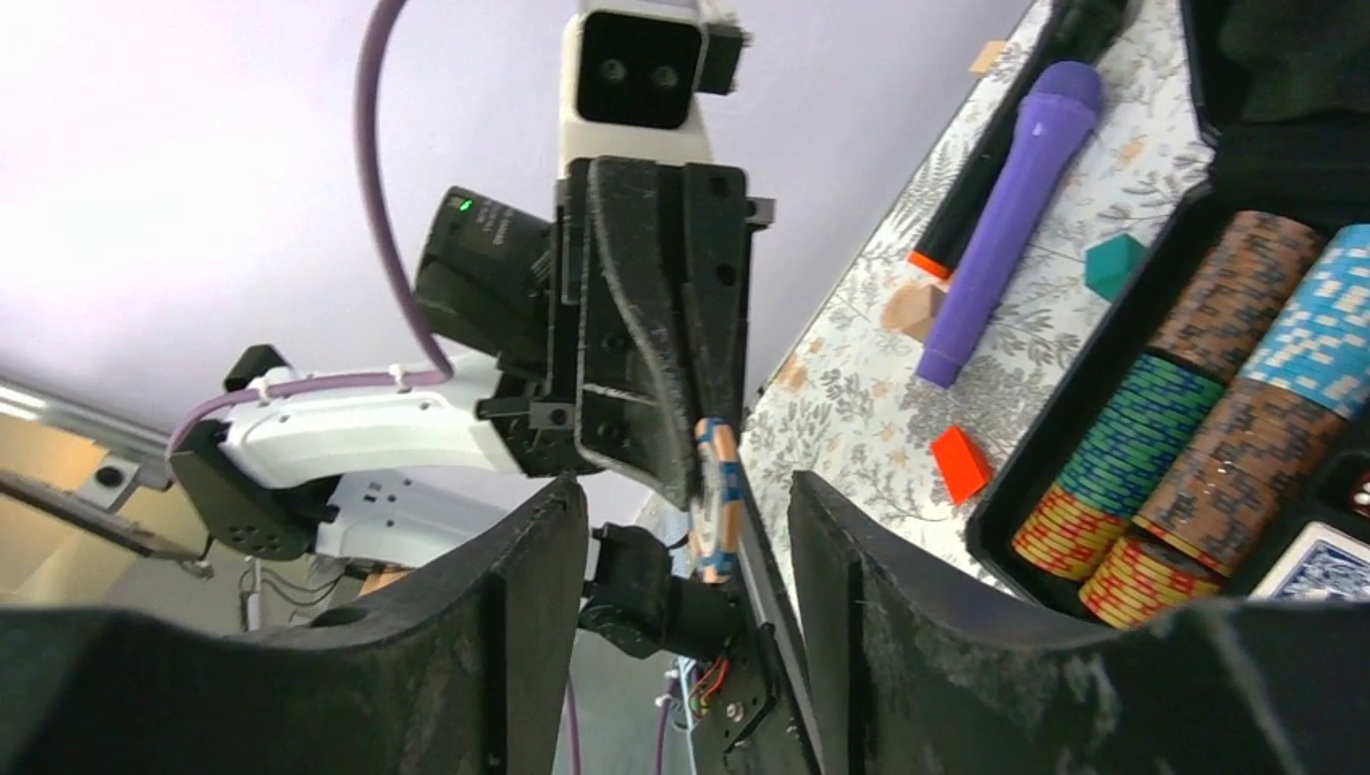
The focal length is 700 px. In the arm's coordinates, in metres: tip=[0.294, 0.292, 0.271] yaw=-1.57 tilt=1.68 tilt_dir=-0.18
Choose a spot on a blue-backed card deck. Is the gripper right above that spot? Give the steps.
Blue-backed card deck: pixel (1320, 572)
Going straight down, the gripper lands at: (728, 498)
Error right in the image ≈ 0.038 m
Error up in the image ≈ 0.048 m, after correcting for the viewing angle (in raw pixels, the point is below the landing spot)
Image right, in the arm's axes = (cos(yaw), sin(yaw)) = (cos(-1.57), sin(-1.57)) = (0.001, -1.000)
Image up, in the arm's axes = (-sin(yaw), cos(yaw)) = (1.000, 0.001)
Move = error right × image right + error up × image up = 0.038 × (0.001, -1.000) + 0.048 × (1.000, 0.001) = (0.048, -0.038) m
Target = tip + move = (0.294, 0.292) + (0.048, -0.038) = (0.342, 0.254) m
Distance to move = √(0.048² + (-0.038)²) = 0.061 m
Lined up (within 0.02 m)? 0.061 ≥ 0.02, so no
